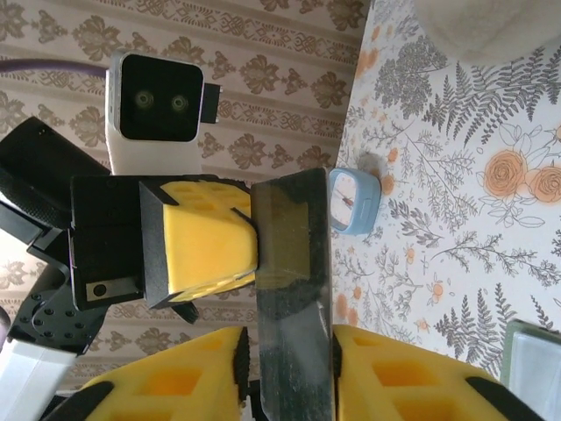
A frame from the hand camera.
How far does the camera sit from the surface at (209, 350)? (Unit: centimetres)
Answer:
7.5 cm.
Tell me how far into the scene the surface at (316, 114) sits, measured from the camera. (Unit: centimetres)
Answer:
66.7 cm.
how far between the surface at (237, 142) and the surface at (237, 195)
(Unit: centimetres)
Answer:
50.6 cm.
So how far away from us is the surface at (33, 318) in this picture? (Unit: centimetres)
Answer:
24.3 cm.
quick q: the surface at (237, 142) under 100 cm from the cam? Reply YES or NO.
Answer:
YES.
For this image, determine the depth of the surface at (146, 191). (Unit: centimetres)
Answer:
14.6 cm.
